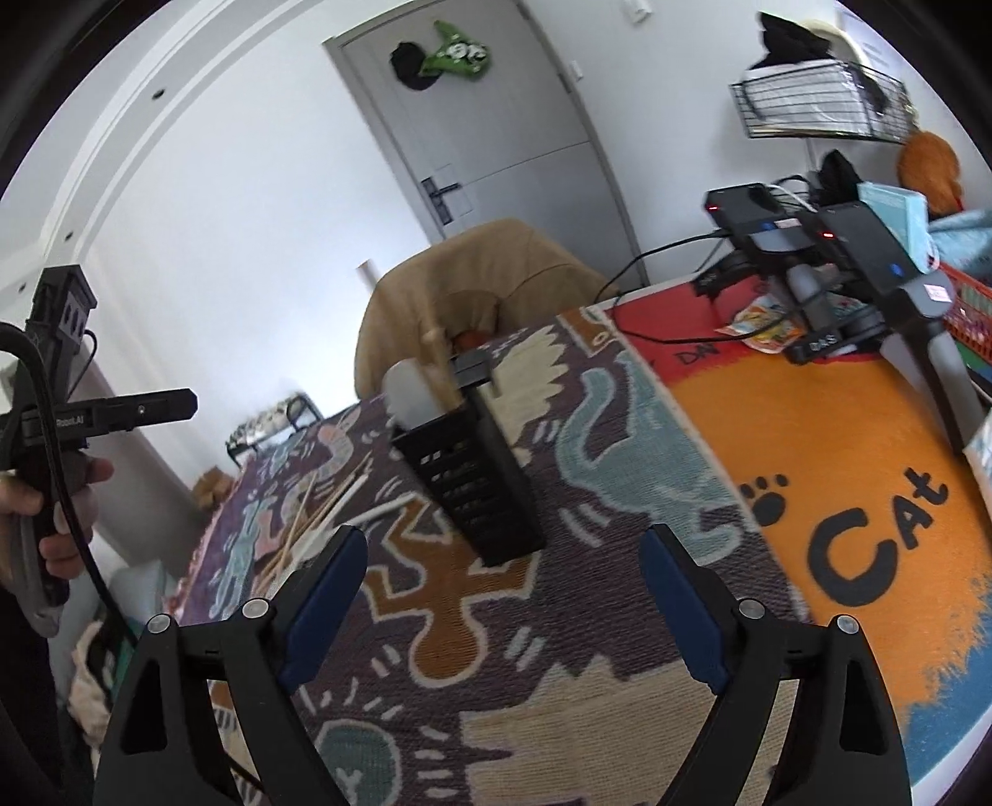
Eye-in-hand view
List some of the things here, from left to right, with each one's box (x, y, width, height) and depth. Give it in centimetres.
- gray door: [330, 0, 306, 276], 128.9 cm
- brown chair: [355, 219, 250, 180], 65.6 cm
- black utensil holder: [391, 350, 155, 217], 20.1 cm
- snack bag: [717, 294, 87, 60], 33.5 cm

